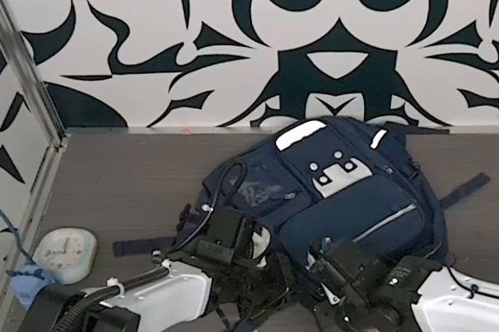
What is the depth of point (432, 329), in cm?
61.8
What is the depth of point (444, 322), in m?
0.60
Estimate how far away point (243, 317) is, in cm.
87.1
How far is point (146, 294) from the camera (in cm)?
57.8
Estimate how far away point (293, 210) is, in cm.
103.0
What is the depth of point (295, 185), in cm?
109.5
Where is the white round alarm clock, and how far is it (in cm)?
(70, 253), 101.1 cm
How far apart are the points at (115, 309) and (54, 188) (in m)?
0.76
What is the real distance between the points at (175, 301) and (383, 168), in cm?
57.8
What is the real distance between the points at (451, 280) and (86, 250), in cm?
65.8
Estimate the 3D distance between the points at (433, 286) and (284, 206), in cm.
47.2
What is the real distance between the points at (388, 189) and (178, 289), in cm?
52.8
